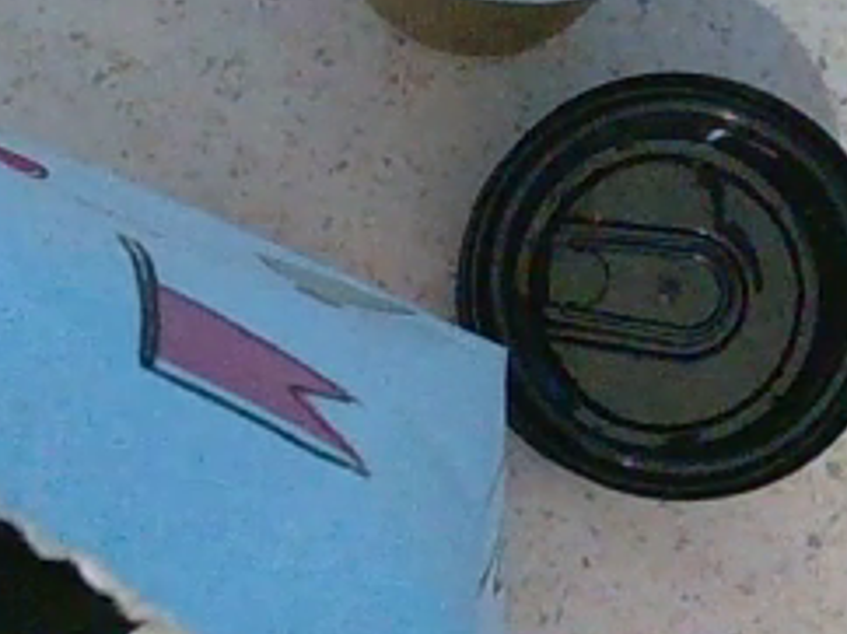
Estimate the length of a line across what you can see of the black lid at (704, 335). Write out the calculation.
Actual size ~ 8.9 cm
Edge pixels: (590, 92), (773, 482)
Apparent size = sqrt((773 - 590)**2 + (482 - 92)**2) = 431 px
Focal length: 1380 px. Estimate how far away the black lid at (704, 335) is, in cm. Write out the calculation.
Depth = focal length * actual size / apparent size = 1380 * 8.9 / 431 = 28.5 cm
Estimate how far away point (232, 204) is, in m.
0.33
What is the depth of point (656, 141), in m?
0.30
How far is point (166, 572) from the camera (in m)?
0.07
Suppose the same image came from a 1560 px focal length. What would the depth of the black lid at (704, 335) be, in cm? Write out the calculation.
Depth = focal length * actual size / apparent size = 1560 * 8.9 / 431 = 32.2 cm
